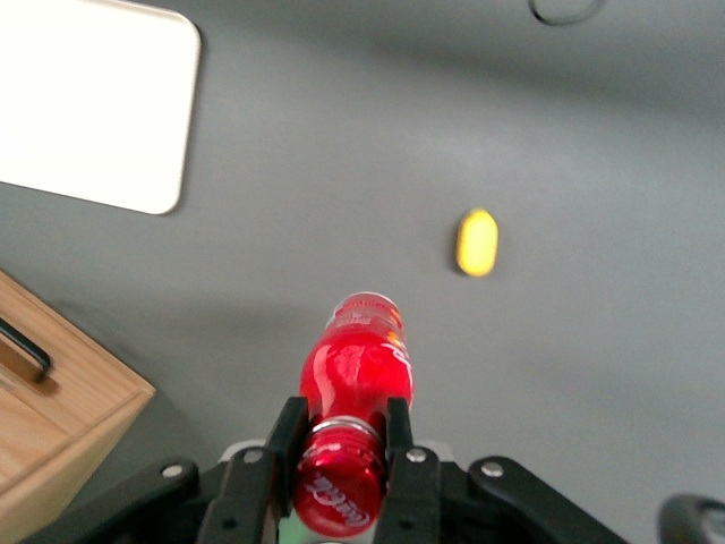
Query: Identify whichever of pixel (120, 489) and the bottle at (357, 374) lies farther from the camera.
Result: The bottle at (357, 374).
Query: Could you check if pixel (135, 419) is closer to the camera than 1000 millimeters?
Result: Yes.
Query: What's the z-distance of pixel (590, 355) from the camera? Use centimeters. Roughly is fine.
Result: 65 centimeters.
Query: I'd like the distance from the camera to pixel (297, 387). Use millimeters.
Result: 664 millimeters.
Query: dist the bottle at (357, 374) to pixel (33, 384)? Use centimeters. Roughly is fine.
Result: 55 centimeters.
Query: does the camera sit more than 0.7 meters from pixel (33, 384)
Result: No.
